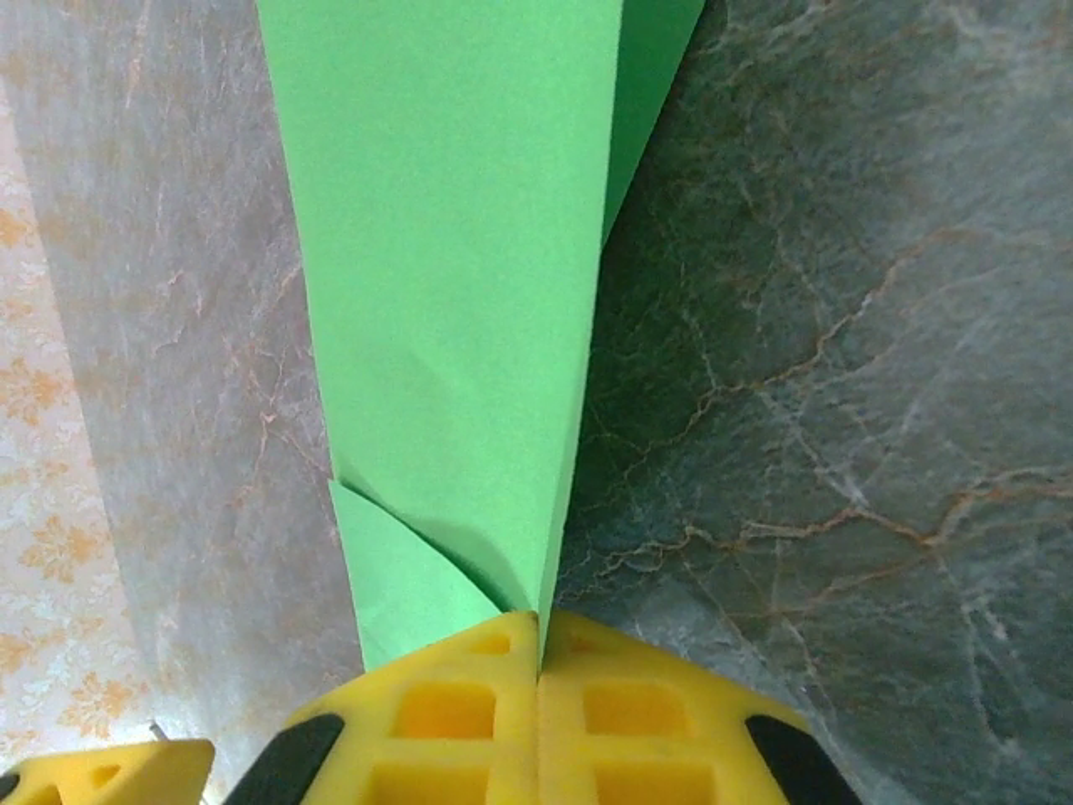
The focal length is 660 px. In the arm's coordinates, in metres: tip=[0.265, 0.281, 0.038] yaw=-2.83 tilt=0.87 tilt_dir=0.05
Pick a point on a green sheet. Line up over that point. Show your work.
Green sheet: pixel (445, 126)
Spot straight below the gripper: (645, 590)
Offset right in the picture ≈ -0.033 m
Offset up in the picture ≈ 0.074 m
Picture right, in the arm's axes = (cos(yaw), sin(yaw)) = (cos(-2.83), sin(-2.83)) = (-0.952, -0.307)
Picture up, in the arm's axes = (-sin(yaw), cos(yaw)) = (0.307, -0.952)
Move = offset right * picture right + offset up * picture up = -0.033 * (-0.952, -0.307) + 0.074 * (0.307, -0.952) = (0.054, -0.060) m
New position = tip + move = (0.265, 0.281) + (0.054, -0.060) = (0.319, 0.221) m
Distance to move = sqrt(0.054^2 + (-0.060)^2) = 0.081 m
Lined up already (within 0.02 m)? 0.081 >= 0.02, so no
